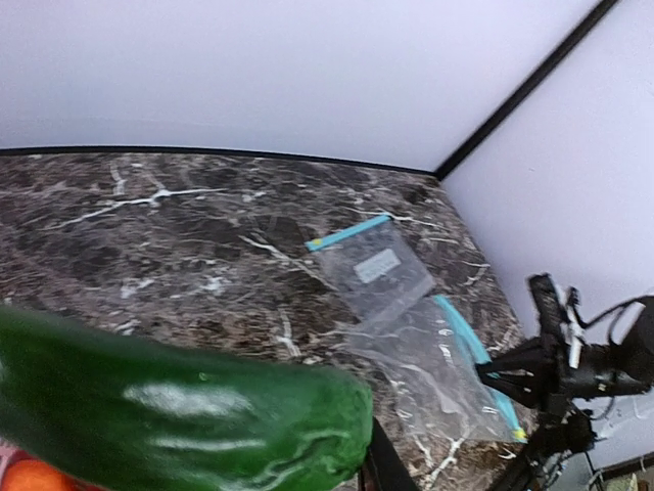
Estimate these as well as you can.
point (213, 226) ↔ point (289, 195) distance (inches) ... 6.6
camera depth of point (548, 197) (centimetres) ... 76.5
